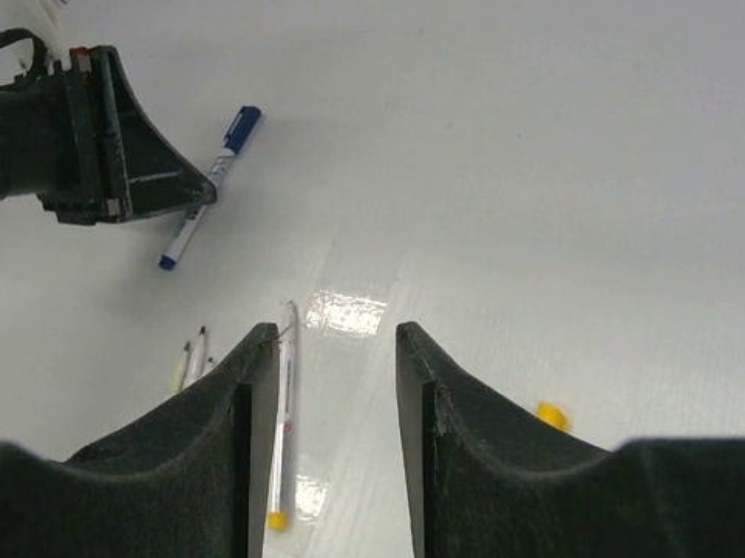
Query: Distance of the blue-capped pen from the gripper fingertips? Reply in plain English.
Result: Looks like 13.3 inches.
